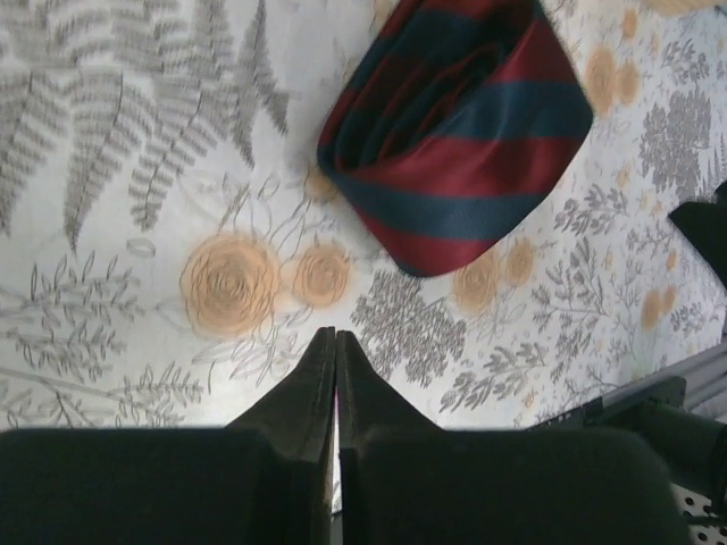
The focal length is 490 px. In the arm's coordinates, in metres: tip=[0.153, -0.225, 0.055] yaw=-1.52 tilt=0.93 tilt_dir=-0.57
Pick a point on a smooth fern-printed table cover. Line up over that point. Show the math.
Smooth fern-printed table cover: at (120, 249)
Going straight down, the gripper lands at: (256, 308)
Offset right in the image ≈ -0.048 m
Offset up in the image ≈ 0.025 m
Image right, in the arm's axes = (cos(yaw), sin(yaw)) = (cos(-1.52), sin(-1.52)) = (0.051, -0.999)
Image up, in the arm's axes = (-sin(yaw), cos(yaw)) = (0.999, 0.051)
Move = offset right * image right + offset up * image up = -0.048 * (0.051, -0.999) + 0.025 * (0.999, 0.051) = (0.023, 0.049) m
New position = tip + move = (0.153, -0.225) + (0.023, 0.049) = (0.176, -0.176) m
Distance to move = sqrt(0.023^2 + 0.049^2) = 0.054 m
Already lined up (within 0.02 m)? 0.054 >= 0.02, so no
